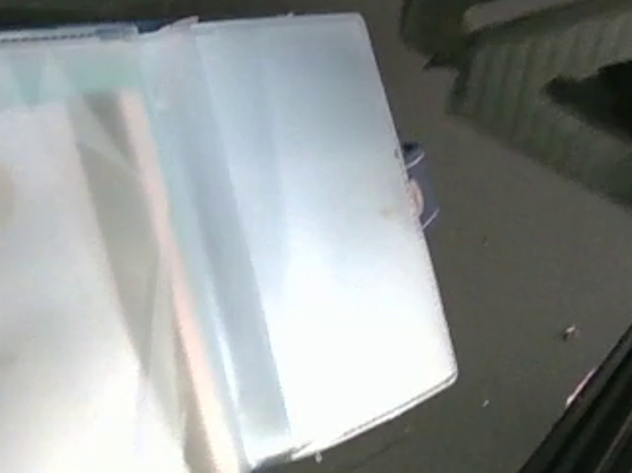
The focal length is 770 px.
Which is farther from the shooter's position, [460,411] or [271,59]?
[460,411]

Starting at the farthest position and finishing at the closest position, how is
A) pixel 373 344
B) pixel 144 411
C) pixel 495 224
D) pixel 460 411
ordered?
pixel 495 224, pixel 460 411, pixel 373 344, pixel 144 411

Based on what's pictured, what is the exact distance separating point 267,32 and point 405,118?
0.282 feet

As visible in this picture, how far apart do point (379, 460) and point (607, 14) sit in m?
0.137

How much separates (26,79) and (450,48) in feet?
0.338

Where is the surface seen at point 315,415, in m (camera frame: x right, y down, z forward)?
(0.000, 0.042, 0.179)

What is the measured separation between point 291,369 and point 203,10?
8.6 cm

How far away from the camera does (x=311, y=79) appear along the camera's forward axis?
0.191 meters

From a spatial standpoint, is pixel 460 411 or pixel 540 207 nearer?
pixel 460 411

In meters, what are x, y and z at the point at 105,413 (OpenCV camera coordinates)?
(-0.038, 0.032, 0.134)

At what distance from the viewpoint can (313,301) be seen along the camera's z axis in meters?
0.183

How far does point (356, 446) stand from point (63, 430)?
107 mm

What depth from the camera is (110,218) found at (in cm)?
13.9

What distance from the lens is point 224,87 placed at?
0.551 feet

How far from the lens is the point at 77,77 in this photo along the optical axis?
0.447 feet

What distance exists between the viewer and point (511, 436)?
0.307 m

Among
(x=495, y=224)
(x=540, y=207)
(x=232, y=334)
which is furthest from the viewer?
(x=540, y=207)

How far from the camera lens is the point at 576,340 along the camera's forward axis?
1.239 ft

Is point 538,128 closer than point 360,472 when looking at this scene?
Yes

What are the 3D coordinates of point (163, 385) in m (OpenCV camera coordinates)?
(-0.030, 0.029, 0.147)

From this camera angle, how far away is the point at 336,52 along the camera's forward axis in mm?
199

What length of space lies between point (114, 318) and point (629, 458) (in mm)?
350

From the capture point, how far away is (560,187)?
0.376 metres
